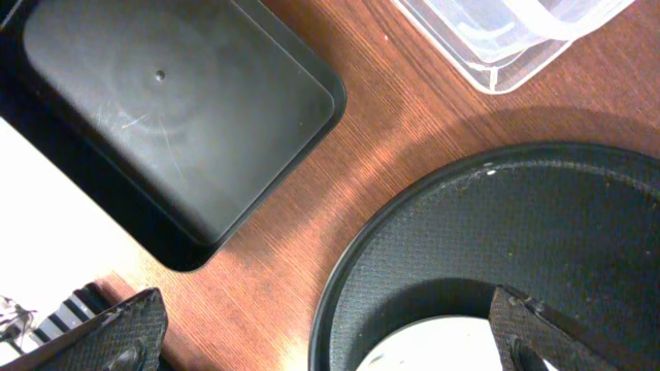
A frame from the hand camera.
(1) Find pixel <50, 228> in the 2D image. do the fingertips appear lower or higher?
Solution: Lower
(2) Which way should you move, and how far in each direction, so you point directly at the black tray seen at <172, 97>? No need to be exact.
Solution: 13 centimetres left, then 2 centimetres up
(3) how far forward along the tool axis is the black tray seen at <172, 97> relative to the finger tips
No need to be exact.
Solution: Roughly 20 centimetres
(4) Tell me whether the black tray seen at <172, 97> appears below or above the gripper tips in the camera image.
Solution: Above
